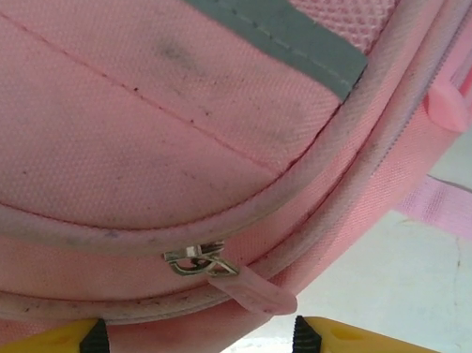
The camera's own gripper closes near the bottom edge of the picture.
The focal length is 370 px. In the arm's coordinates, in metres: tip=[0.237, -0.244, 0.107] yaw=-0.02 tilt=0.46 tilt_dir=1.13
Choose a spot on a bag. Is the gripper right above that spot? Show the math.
Bag: at (129, 115)
Spot straight below the gripper: (194, 321)
Error right in the picture ≈ -0.017 m
Error up in the picture ≈ 0.053 m
Picture right, in the arm's axes = (cos(yaw), sin(yaw)) = (cos(-0.02), sin(-0.02)) = (1.000, -0.020)
Picture up, in the arm's axes = (-sin(yaw), cos(yaw)) = (0.020, 1.000)
Move = error right × picture right + error up × picture up = -0.017 × (1.000, -0.020) + 0.053 × (0.020, 1.000) = (-0.016, 0.053) m
New position = tip + move = (0.237, -0.244) + (-0.016, 0.053) = (0.221, -0.191) m
Distance to move = √((-0.016)² + 0.053²) = 0.055 m
Lined up (within 0.02 m)? 0.055 ≥ 0.02, so no
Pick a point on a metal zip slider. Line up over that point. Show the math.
Metal zip slider: at (197, 259)
Spot straight below the gripper: (194, 321)
Error right in the picture ≈ -0.002 m
Error up in the picture ≈ 0.021 m
Picture right, in the arm's axes = (cos(yaw), sin(yaw)) = (cos(-0.02), sin(-0.02)) = (1.000, -0.020)
Picture up, in the arm's axes = (-sin(yaw), cos(yaw)) = (0.020, 1.000)
Move = error right × picture right + error up × picture up = -0.002 × (1.000, -0.020) + 0.021 × (0.020, 1.000) = (-0.002, 0.021) m
New position = tip + move = (0.237, -0.244) + (-0.002, 0.021) = (0.235, -0.223) m
Distance to move = √((-0.002)² + 0.021²) = 0.021 m
Lined up before the move (within 0.02 m)? 0.021 ≥ 0.02, so no
